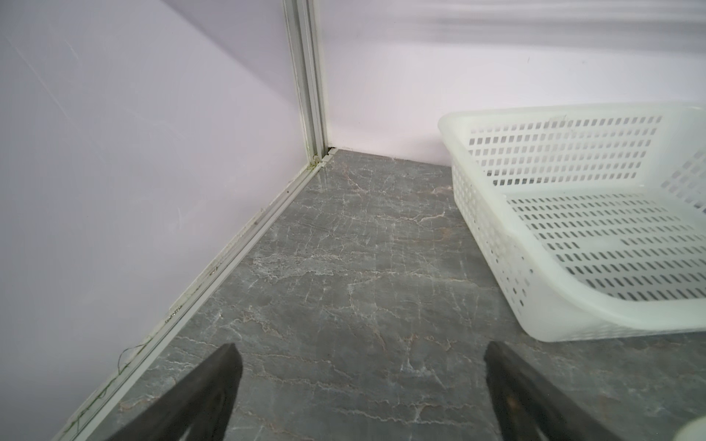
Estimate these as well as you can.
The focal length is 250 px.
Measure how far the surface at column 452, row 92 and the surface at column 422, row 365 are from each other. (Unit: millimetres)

Approximately 367 mm

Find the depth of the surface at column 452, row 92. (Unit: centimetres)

Approximately 39.2 cm

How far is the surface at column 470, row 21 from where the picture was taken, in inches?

Approximately 13.4 in

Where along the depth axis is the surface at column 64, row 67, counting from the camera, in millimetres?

Approximately 182 mm

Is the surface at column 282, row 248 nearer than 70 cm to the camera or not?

Yes

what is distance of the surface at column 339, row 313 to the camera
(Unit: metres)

Approximately 0.239 m

